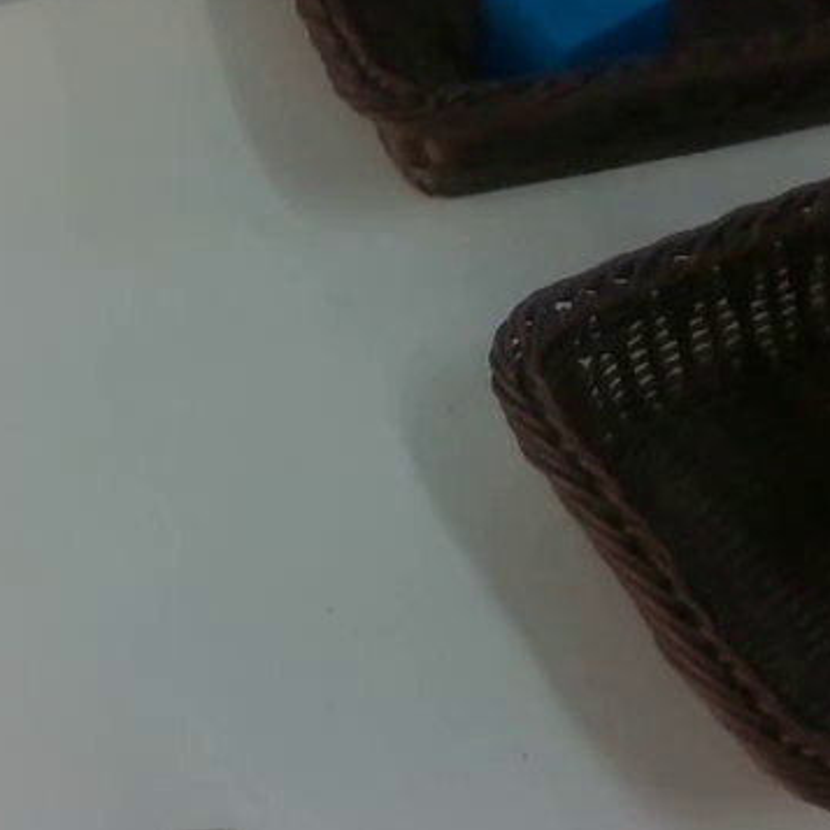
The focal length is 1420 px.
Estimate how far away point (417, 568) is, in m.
0.477
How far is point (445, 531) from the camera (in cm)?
48.5
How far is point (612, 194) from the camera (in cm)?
56.6
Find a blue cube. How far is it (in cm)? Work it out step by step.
Position in the image: (575, 5)
Edge pixels: (480, 17), (670, 17)
Apparent span = 670 - 480 = 190 px
True span ≈ 7.0 cm
Depth = focal length · true span / apparent span = 1420 · 7.0 / 190 = 52.3 cm
